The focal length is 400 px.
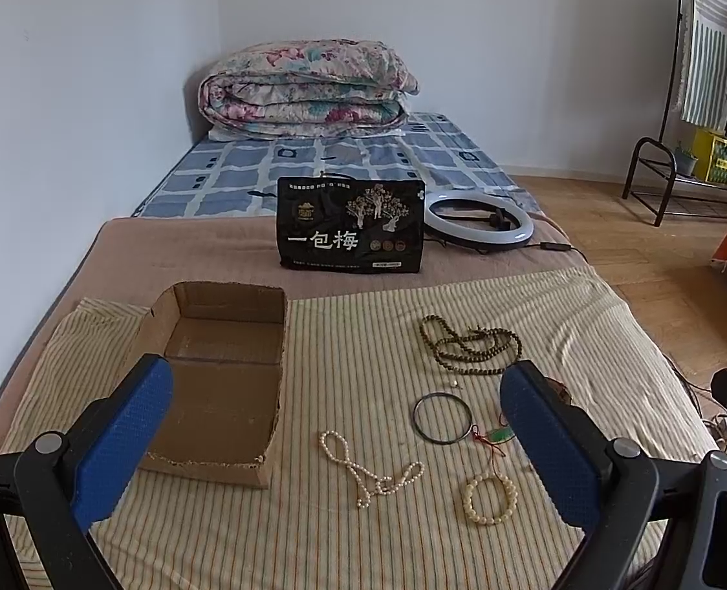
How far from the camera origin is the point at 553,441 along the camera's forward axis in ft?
0.276

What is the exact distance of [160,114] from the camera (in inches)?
36.41

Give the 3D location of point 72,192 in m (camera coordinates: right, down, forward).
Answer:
(-0.530, -0.174, 0.570)

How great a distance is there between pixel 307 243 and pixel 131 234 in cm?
37.4

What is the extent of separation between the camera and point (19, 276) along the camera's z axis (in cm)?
43.7

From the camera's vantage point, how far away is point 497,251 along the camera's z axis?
726 millimetres

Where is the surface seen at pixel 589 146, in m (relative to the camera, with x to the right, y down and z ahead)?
(1.292, -0.786, 1.870)

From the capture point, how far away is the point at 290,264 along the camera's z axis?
2.155 feet

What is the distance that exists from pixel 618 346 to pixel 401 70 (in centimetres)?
108.1

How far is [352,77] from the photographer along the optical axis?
1.139 m

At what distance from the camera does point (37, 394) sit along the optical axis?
38.4 centimetres

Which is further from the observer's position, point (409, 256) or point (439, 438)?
point (409, 256)

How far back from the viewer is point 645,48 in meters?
1.491

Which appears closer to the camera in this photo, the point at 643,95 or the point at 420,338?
the point at 420,338

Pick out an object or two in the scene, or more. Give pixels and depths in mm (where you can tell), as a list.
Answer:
- striped sheet (349, 563): 304 mm
- ring light (479, 221)
- thin dark bangle (442, 419)
- open cardboard box (218, 382): 450 mm
- pale bead strand (365, 477)
- black printed bag (349, 234): 629 mm

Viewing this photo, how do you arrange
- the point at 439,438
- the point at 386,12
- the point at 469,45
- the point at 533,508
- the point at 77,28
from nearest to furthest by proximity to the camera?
the point at 533,508 → the point at 439,438 → the point at 77,28 → the point at 386,12 → the point at 469,45

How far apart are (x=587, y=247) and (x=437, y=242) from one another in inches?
39.80

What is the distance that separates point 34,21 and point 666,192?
7.528 ft
